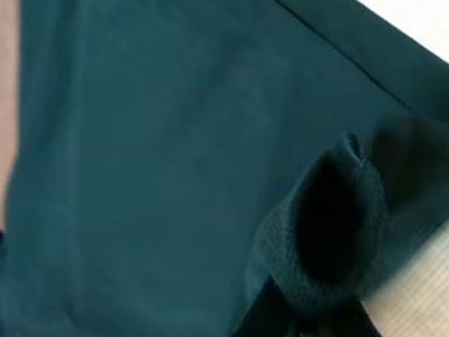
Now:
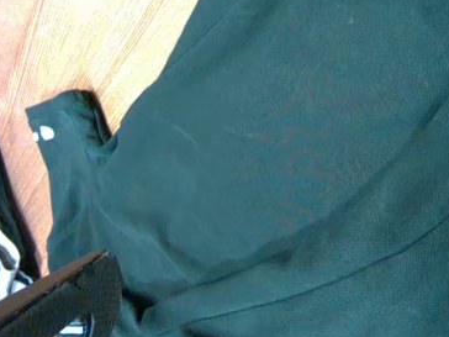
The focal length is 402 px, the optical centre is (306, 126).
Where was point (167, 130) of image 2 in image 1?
[41, 210]
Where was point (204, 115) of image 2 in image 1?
[61, 180]
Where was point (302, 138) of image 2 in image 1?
[132, 162]
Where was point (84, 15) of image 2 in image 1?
out of view
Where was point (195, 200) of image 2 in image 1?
[85, 264]
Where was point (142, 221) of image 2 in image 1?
[56, 309]
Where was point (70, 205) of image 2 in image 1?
out of view
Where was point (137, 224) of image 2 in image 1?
[53, 314]
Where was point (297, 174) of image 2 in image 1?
[141, 196]
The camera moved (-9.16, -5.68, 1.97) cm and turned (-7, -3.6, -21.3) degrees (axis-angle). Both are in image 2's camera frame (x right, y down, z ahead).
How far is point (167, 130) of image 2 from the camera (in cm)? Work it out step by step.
Match in image 1: (41, 210)
Lens distortion: small
Without the rotation = (41, 210) rotated by (7, 3.6, 21.3) degrees = (73, 66)
Shift in x = 73 − 167 = -94 px
Pixels from centre = 73 − 306 = -233 px
Depth = (focal length × move right − pixels from centre × move ahead) / shift = (402 × (-9.16) − (-233) × 1.97) / (-94) = (-3682.32 − (-459.01)) / (-94) = -3223.31 / (-94) = 34.3 cm
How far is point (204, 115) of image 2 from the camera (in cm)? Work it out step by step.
Match in image 1: (61, 180)
Lens distortion: small
Without the rotation = (61, 180) rotated by (7, 3.6, 21.3) degrees = (99, 46)
Shift in x = 99 − 204 = -105 px
Pixels from centre = 99 − 306 = -207 px
Depth = (focal length × move right − pixels from centre × move ahead) / shift = (402 × (-9.16) − (-207) × 1.97) / (-105) = (-3682.32 − (-407.79)) / (-105) = -3274.53 / (-105) = 31.2 cm
